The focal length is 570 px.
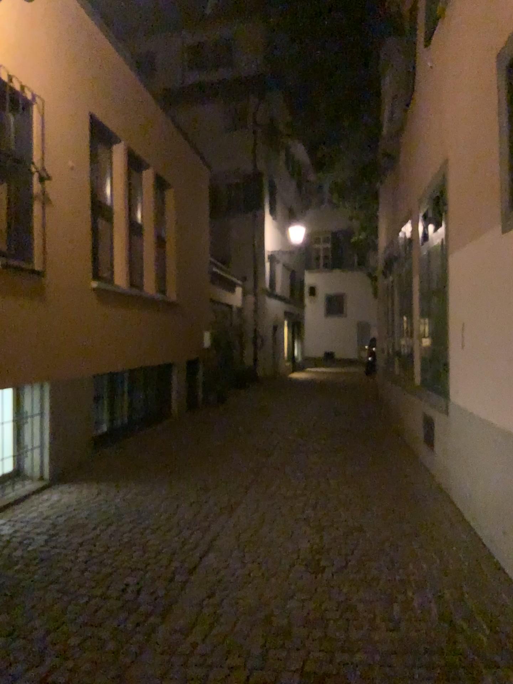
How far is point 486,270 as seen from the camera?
4.12 metres

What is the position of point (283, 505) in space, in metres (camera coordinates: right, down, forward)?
(0.24, 1.47, 4.94)

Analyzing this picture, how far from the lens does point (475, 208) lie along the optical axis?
4188 millimetres

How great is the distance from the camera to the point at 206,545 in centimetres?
409

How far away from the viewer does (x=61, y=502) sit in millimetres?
4902

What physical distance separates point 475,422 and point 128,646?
9.39ft

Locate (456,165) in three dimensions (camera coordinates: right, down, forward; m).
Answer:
(1.53, -1.28, 4.36)

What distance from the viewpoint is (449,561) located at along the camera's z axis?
3691 millimetres

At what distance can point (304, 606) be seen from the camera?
3166 millimetres

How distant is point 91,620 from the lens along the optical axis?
3.08 metres

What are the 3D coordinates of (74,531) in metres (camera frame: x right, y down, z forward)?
(-1.34, 1.47, 4.28)

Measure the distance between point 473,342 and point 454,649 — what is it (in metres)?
2.33

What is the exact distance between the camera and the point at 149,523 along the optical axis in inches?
177

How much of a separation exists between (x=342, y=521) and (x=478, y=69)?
343cm

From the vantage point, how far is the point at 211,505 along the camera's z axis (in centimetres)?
498

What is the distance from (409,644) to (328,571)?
2.87 feet

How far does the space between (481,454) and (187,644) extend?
2.50m
